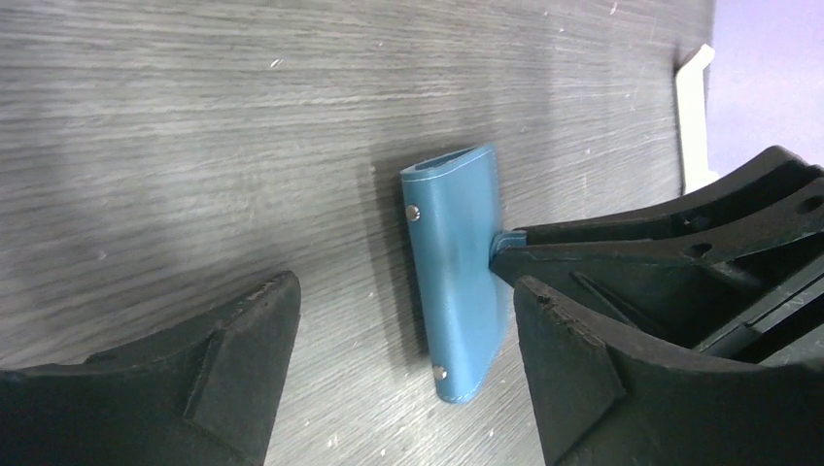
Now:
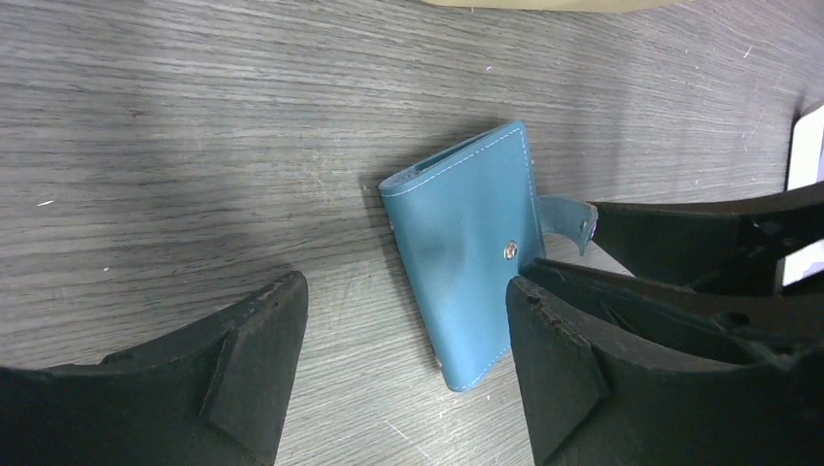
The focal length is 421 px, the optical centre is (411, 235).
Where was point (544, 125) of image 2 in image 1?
[379, 123]
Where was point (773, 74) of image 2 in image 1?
[645, 28]
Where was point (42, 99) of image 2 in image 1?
out of view
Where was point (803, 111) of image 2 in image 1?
[681, 62]
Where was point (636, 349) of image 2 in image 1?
on the gripper
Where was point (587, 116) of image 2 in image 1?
[436, 102]
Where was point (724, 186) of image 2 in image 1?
[618, 150]
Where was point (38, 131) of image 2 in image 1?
out of view
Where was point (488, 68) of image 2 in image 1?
[274, 64]
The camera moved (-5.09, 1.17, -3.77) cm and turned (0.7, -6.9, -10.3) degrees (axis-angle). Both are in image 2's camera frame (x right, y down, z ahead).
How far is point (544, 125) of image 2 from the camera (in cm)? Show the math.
Match in image 1: (379, 123)
Lens distortion: small
Corrected for the turn = (379, 123) rotated by (-0.7, 6.9, 10.3) degrees = (450, 129)
Disparity in x = 450 - 544 = -94 px
Pixels from centre = 450 - 411 = 39 px
Depth = (focal length * move right - pixels from centre * move ahead) / disparity = (421 * (-5.09) - 39 * (-3.77)) / (-94) = (-2142.89 - (-147.03)) / (-94) = -1995.86 / (-94) = 21.2 cm
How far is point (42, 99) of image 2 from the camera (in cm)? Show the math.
Match in image 1: out of view, so can't triangulate
Estimated depth ~ 10.1 cm
